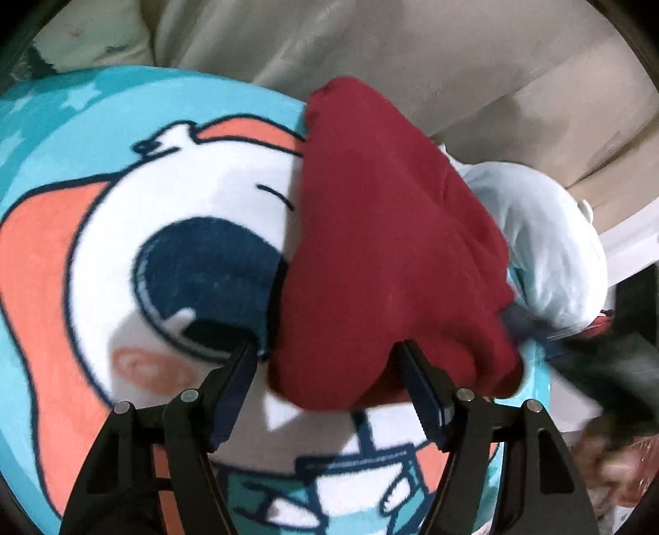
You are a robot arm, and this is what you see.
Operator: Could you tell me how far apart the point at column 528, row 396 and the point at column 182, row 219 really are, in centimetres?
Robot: About 48.4 cm.
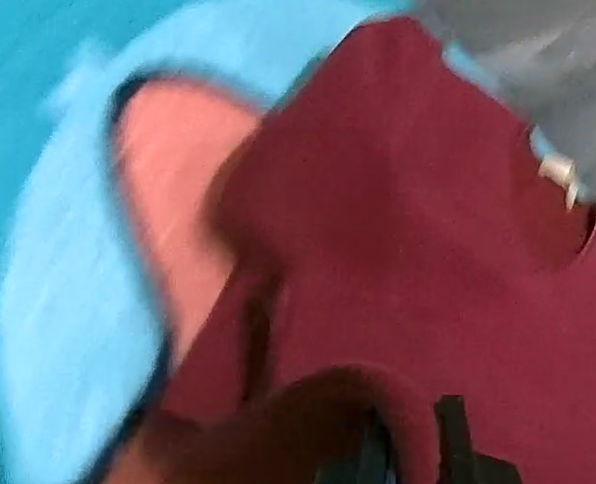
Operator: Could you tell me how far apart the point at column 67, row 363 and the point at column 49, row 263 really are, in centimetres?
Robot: About 4.0 cm.
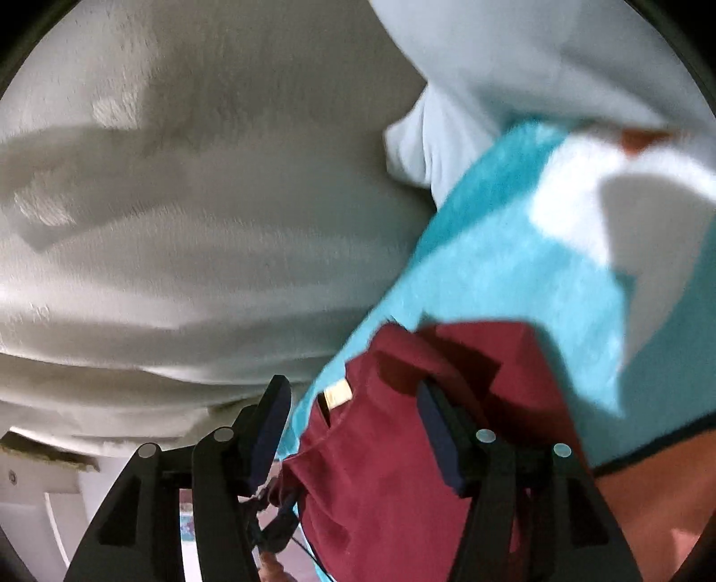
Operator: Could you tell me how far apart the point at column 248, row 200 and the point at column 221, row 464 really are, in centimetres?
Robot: About 17.6 cm.
